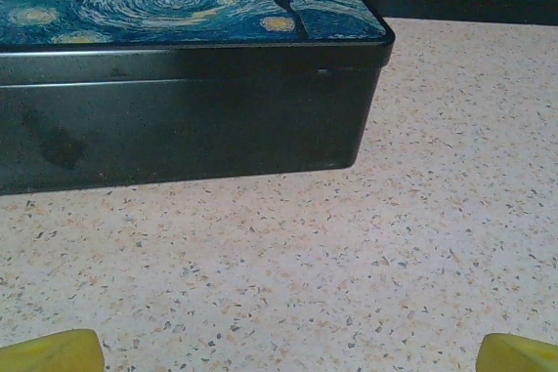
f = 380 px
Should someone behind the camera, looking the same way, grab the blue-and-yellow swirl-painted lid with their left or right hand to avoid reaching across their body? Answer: Left.
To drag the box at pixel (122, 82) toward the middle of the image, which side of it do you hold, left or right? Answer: Right.
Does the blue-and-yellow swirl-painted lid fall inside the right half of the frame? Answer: No.
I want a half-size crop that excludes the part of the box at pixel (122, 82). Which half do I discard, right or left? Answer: Left.
